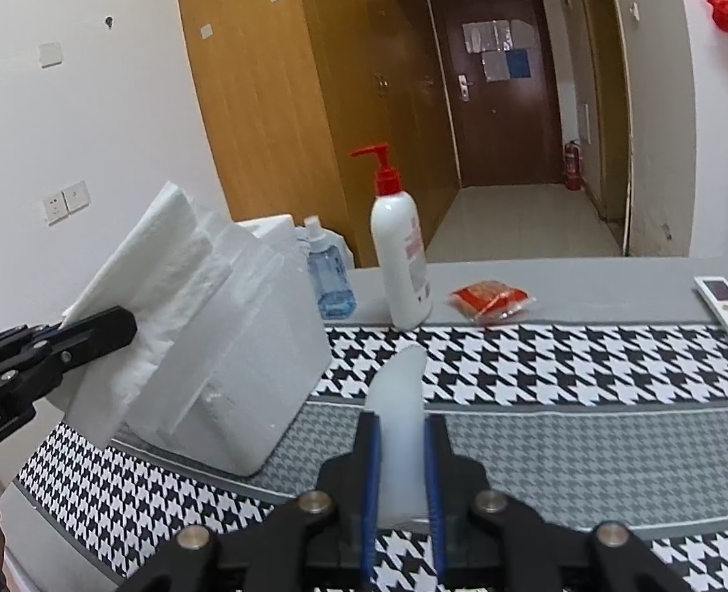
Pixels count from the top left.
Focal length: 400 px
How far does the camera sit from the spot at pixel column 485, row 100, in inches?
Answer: 129.4 inches
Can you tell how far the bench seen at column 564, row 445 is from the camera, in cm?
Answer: 25.2 centimetres
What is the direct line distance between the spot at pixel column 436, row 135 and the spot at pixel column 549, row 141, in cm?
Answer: 117.7 centimetres
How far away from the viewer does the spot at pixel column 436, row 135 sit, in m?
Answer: 2.993 metres
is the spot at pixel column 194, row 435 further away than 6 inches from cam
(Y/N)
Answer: Y
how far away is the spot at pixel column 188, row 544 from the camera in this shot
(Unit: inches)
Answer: 2.3 inches
